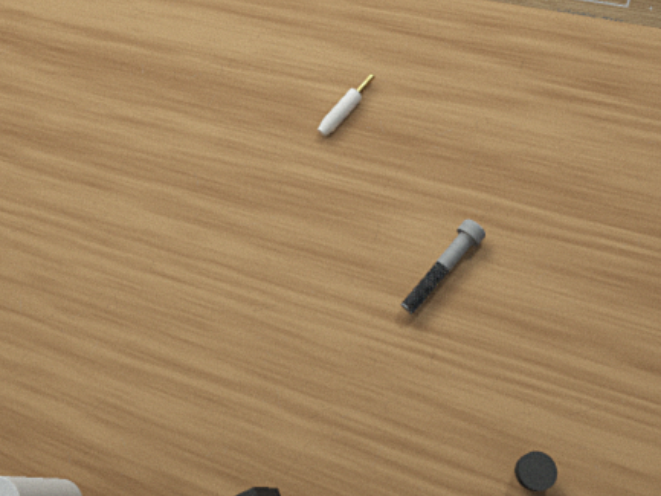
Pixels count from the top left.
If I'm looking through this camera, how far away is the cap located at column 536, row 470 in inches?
12.7
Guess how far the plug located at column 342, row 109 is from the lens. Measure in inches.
16.9
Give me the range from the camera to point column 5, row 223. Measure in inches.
17.9
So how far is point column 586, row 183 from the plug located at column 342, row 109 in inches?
6.3
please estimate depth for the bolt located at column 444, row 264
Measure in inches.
14.9
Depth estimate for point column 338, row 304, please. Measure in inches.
15.5
